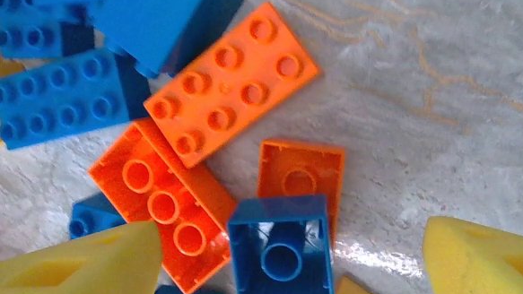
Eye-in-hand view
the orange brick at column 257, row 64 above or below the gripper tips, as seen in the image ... Above.
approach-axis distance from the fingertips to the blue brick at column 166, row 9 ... 51 millimetres.
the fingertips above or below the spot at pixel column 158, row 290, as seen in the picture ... Above.
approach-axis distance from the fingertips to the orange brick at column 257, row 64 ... 49 millimetres.
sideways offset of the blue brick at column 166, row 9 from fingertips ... Left by 42 millimetres.
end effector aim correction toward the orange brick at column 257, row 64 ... Left by 12 millimetres, then up by 31 millimetres.
